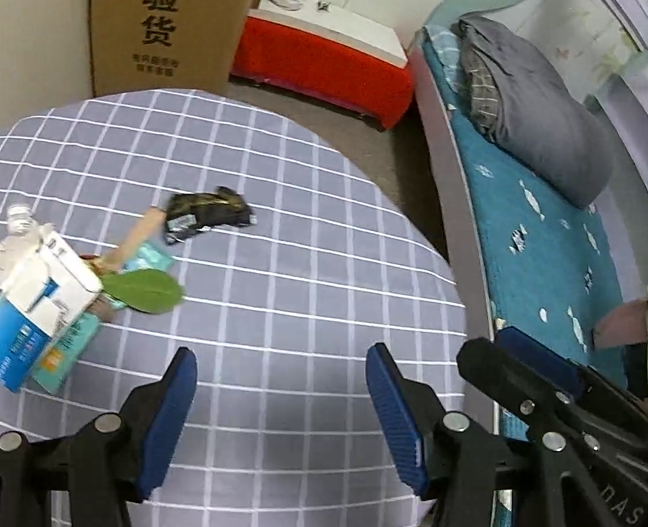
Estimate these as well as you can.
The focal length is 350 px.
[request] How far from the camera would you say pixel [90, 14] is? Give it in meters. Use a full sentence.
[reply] The distance from the camera to pixel [90, 14] is 0.662 m.
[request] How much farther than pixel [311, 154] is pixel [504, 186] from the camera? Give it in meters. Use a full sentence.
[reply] Seen from the camera, pixel [504, 186] lies further off than pixel [311, 154] by about 0.710 m.
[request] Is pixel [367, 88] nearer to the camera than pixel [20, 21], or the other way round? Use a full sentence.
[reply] Pixel [20, 21] and pixel [367, 88] differ in depth, and the closer of them is pixel [20, 21].
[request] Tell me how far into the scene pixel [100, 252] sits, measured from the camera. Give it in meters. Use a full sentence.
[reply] In camera coordinates, pixel [100, 252] has a depth of 0.252 m.
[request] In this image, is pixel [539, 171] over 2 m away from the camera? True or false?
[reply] False
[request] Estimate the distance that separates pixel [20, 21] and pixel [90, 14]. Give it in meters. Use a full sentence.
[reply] Pixel [90, 14] lies at a distance from pixel [20, 21] of about 0.353 m.
